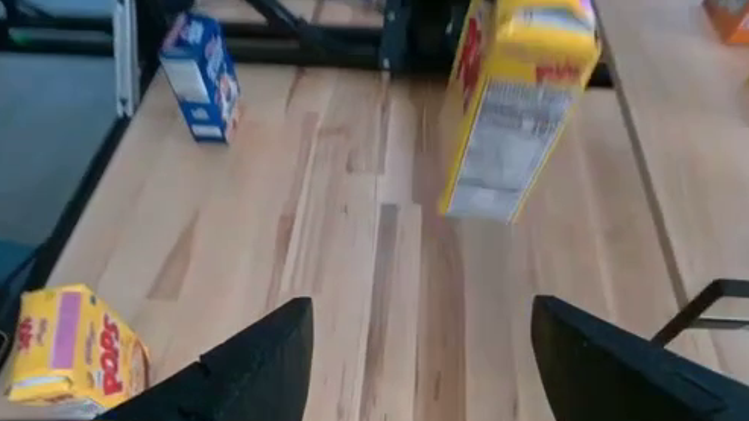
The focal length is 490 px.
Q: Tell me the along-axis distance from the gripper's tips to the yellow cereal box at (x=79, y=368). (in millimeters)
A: 168 mm.
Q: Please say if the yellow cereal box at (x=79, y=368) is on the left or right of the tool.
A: Left.
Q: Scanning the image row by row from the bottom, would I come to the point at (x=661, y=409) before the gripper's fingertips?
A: Yes.
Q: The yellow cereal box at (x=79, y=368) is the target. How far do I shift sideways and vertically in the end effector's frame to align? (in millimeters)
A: 206 mm to the left; 138 mm down.
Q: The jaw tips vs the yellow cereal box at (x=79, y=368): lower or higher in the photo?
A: Higher.
